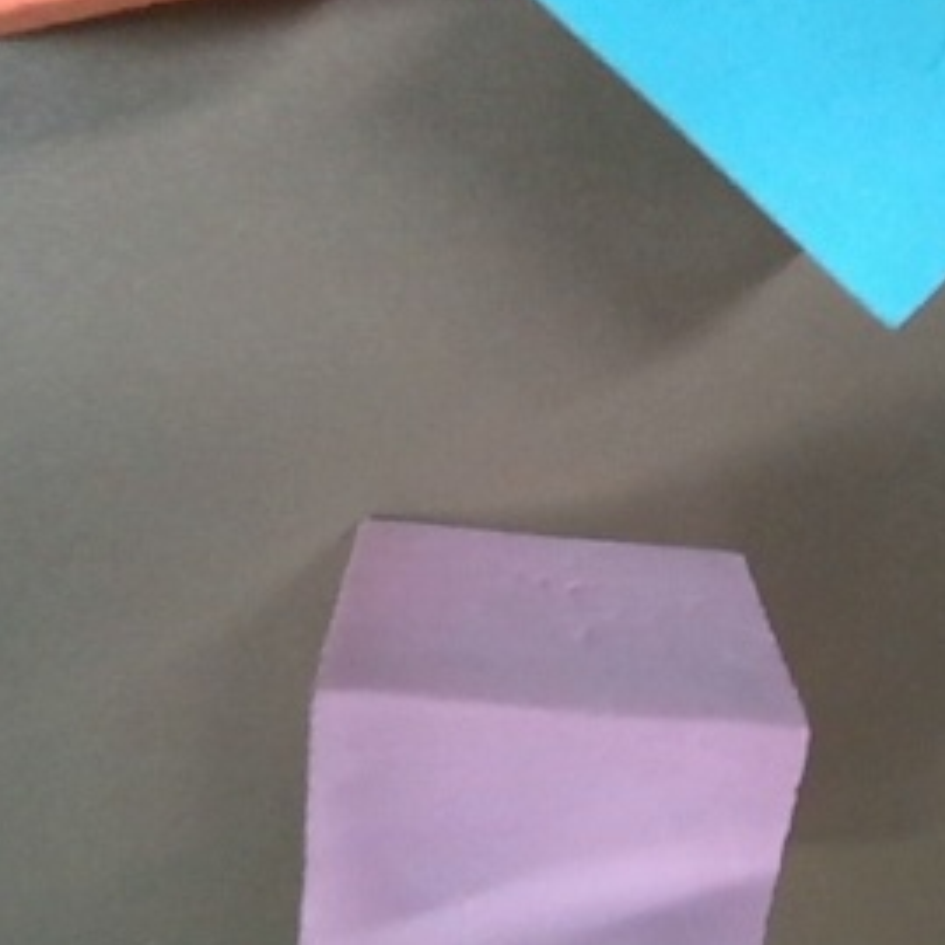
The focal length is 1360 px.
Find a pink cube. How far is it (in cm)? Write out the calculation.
Location: (544, 810)
Edges: (304, 790), (790, 819)
Apparent size = sqrt((790 - 304)^2 + (819 - 790)^2) = 487 px
Real size ≈ 6.3 cm
Distance from the camera = focal length * real size / apparent size = 1360 * 6.3 / 487 = 17.6 cm
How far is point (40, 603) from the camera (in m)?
0.223
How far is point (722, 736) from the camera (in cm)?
17.3
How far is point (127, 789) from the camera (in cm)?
23.7
